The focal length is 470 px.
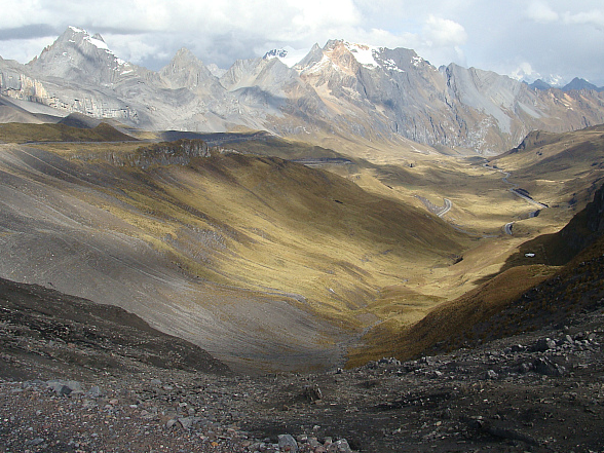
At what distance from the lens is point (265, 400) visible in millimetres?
27522

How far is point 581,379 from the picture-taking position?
18.6 metres

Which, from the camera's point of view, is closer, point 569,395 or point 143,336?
point 569,395

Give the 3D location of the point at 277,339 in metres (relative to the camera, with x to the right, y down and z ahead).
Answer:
(-3.31, 15.89, 66.60)

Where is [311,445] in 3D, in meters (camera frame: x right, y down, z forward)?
(0.38, 8.03, 17.31)

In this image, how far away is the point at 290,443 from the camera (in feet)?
56.8

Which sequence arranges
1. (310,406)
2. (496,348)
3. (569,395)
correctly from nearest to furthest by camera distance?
(569,395) < (310,406) < (496,348)

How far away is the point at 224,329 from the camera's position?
6450 centimetres

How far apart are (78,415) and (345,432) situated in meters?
10.6

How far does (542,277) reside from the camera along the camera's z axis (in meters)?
53.8

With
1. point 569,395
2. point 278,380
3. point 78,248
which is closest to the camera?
point 569,395

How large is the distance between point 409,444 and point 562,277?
96.6ft

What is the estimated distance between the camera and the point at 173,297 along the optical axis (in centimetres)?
6706

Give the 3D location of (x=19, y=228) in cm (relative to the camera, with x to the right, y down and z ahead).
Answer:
(-3736, 28, 6524)

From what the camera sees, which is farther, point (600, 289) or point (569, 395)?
point (600, 289)

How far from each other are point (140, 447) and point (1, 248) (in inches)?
2079

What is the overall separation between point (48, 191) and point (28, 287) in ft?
125

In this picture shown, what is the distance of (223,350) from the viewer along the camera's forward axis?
5789 centimetres

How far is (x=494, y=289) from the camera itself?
55.7 meters

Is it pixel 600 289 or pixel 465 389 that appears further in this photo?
pixel 600 289

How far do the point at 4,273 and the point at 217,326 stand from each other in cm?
2526

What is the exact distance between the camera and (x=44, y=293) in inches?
1955

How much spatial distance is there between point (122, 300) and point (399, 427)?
4912cm
